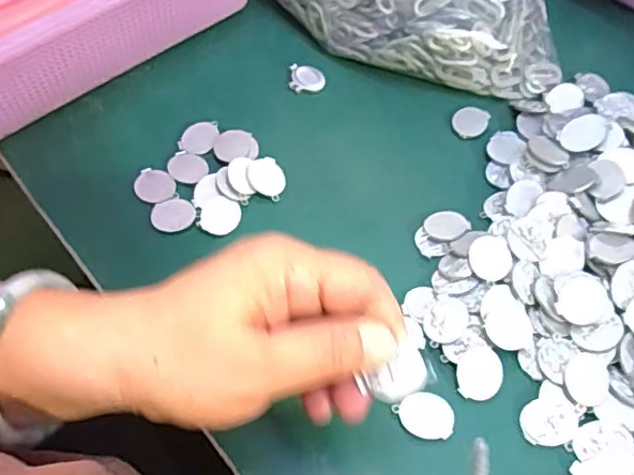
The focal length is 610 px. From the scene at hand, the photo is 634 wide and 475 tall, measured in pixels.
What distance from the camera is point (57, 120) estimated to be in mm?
390

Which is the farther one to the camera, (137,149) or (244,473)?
(137,149)

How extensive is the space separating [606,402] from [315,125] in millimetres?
228

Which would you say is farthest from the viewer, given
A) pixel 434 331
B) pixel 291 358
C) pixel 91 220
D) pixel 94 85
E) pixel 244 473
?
pixel 94 85

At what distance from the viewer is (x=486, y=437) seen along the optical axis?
0.939ft

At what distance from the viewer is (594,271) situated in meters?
0.31

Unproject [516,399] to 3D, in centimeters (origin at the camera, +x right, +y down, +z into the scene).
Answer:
(9.6, 7.8, 29.4)

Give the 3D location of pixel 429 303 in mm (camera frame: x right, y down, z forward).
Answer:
(59, 34, 318)

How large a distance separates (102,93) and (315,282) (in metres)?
0.26

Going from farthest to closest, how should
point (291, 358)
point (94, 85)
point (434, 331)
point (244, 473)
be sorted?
point (94, 85)
point (434, 331)
point (244, 473)
point (291, 358)

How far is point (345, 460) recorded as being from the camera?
0.28 meters

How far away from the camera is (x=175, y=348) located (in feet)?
0.67

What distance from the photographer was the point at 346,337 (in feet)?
0.72

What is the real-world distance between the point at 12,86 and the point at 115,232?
0.10 meters

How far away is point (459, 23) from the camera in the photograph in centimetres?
37.1

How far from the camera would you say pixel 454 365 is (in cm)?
30.2

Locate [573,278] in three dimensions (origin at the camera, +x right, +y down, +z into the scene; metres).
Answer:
(0.131, 0.021, 0.312)

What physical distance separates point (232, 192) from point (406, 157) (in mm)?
109

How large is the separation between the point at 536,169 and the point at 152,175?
0.736 ft

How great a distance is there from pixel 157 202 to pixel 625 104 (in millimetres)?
295

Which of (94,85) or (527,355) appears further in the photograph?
(94,85)

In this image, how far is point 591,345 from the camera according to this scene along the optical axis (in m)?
0.30
